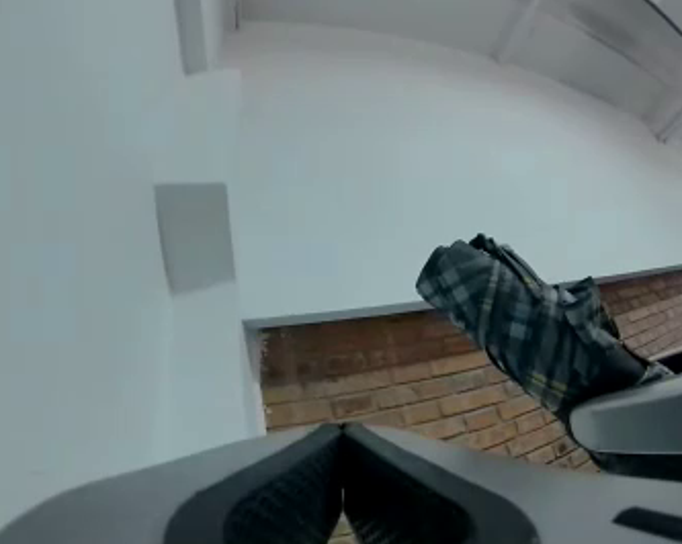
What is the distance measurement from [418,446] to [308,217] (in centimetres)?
78.6

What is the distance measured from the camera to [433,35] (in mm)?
1665

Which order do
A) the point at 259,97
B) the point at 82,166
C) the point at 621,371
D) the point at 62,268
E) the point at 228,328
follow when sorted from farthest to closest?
the point at 259,97 > the point at 228,328 > the point at 82,166 > the point at 62,268 > the point at 621,371

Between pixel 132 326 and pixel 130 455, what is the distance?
0.194m

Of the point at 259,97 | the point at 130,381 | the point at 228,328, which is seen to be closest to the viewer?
the point at 130,381

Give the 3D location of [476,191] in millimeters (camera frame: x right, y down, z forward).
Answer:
(487, -292, 1041)

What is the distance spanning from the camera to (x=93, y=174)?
33.1 centimetres

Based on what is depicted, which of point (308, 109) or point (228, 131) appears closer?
point (228, 131)

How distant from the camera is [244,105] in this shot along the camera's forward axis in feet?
3.368

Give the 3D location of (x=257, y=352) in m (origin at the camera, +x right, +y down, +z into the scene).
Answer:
(-0.221, 0.214, 0.782)

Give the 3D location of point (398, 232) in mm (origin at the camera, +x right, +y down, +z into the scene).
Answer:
(165, -116, 876)

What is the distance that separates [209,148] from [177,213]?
0.551ft

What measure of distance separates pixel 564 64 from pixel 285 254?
2780 mm

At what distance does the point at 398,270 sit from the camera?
81.6 cm

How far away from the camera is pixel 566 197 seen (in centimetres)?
117.7

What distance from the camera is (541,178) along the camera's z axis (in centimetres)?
119.3

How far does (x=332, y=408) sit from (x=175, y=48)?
1.057 m

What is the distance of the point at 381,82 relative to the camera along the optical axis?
1.281 meters

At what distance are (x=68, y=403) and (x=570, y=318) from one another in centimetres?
42.4

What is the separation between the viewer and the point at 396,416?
2.564 feet

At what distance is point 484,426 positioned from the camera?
2.628ft

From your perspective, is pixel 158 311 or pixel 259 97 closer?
pixel 158 311

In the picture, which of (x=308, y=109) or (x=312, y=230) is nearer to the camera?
(x=312, y=230)
